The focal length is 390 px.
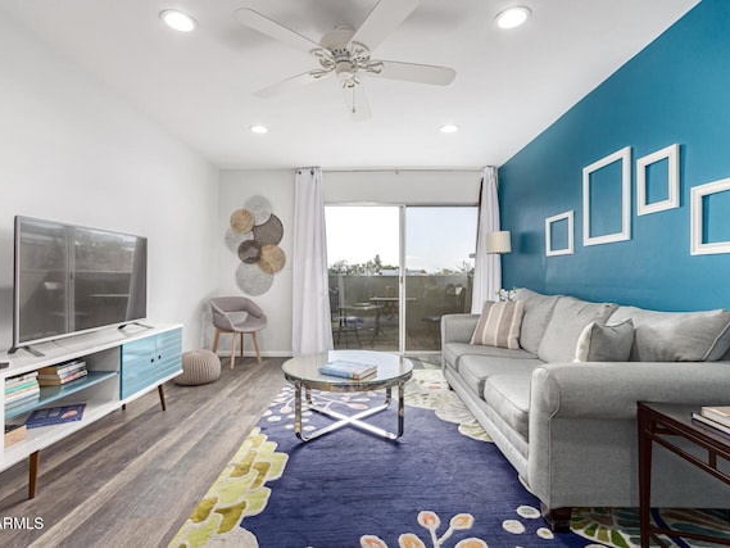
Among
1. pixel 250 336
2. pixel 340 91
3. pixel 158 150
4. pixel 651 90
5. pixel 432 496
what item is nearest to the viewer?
pixel 432 496

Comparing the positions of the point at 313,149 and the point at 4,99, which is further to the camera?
the point at 313,149

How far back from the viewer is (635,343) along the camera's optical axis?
188 centimetres

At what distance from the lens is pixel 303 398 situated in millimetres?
3327

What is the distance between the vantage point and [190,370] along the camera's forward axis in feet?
12.0

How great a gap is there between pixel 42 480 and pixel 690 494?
2976 mm

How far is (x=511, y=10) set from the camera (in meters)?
2.07

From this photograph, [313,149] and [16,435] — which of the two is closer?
[16,435]

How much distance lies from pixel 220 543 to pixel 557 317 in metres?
2.42

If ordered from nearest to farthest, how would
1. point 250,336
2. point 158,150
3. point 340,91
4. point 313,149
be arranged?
point 340,91
point 158,150
point 313,149
point 250,336

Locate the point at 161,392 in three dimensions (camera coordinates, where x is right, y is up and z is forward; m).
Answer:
(-1.59, -0.92, 3.01)

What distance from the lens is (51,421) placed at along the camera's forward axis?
6.65 ft

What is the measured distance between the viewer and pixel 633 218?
255 centimetres

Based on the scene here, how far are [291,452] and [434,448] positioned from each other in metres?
0.86

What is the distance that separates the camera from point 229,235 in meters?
5.12

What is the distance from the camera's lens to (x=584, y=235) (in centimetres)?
308

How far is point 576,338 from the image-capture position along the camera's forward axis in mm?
2409

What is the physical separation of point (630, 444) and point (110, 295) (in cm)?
305

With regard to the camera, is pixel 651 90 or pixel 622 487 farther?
pixel 651 90

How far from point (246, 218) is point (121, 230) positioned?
206 cm

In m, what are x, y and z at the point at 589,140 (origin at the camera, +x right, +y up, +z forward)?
(1.73, 1.03, 3.01)

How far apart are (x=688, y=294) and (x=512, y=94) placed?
1.87 metres

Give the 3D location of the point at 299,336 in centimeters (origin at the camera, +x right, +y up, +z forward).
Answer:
(-85, -81, 500)
